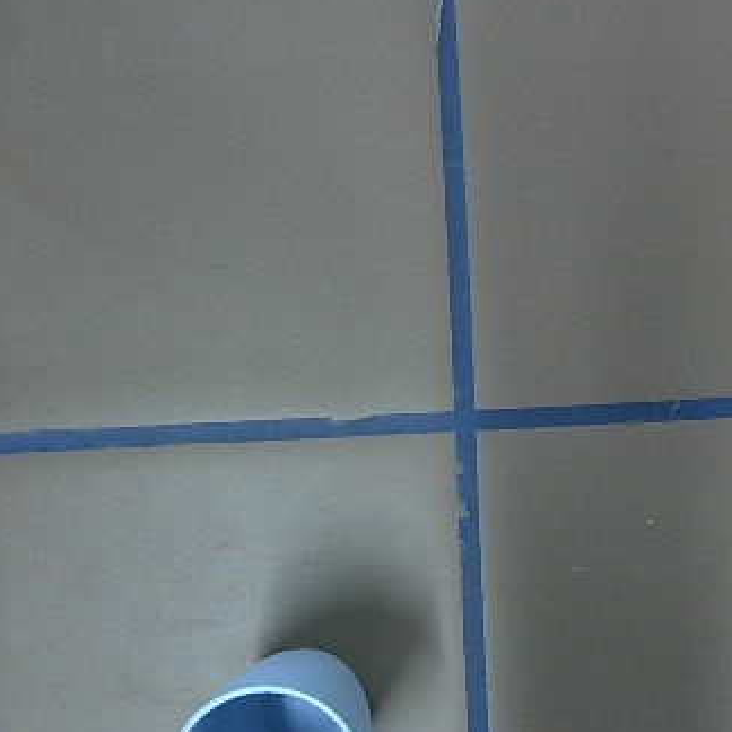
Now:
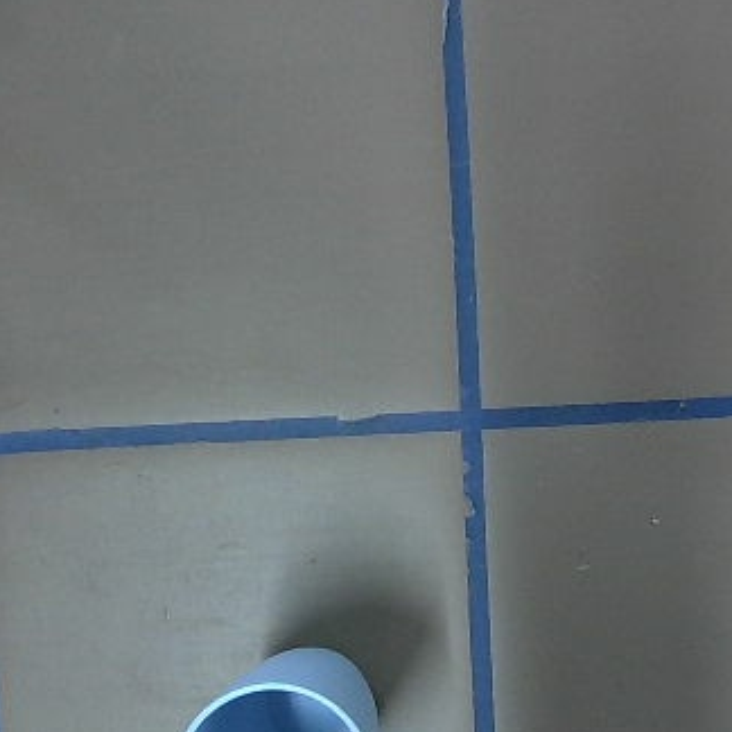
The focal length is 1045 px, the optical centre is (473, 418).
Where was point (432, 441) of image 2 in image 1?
[426, 442]
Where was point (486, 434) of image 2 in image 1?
[480, 436]
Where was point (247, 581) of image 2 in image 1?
[240, 583]
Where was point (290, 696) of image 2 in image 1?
[283, 699]
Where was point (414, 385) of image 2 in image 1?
[408, 386]
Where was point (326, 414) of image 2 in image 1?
[320, 415]
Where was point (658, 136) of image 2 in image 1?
[653, 137]
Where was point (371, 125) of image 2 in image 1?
[365, 125]
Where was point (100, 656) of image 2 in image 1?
[93, 658]
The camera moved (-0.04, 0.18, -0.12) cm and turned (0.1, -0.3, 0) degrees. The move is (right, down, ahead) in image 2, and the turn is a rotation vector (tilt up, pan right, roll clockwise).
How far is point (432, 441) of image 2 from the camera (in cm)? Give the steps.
Same point in image 1: (426, 442)
Lens distortion: small
Without the rotation = (426, 442) rotated by (-0.1, 0.3, 0) degrees = (431, 444)
Shift in y = 444 − 441 = 3 px, too small to triangulate
Depth ≈ 50.1 cm
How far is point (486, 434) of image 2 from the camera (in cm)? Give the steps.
Same point in image 1: (480, 436)
Lens distortion: small
Without the rotation = (480, 436) rotated by (-0.1, 0.3, 0) degrees = (485, 438)
Shift in y = 438 − 434 = 4 px, too small to triangulate
Depth ≈ 50.1 cm
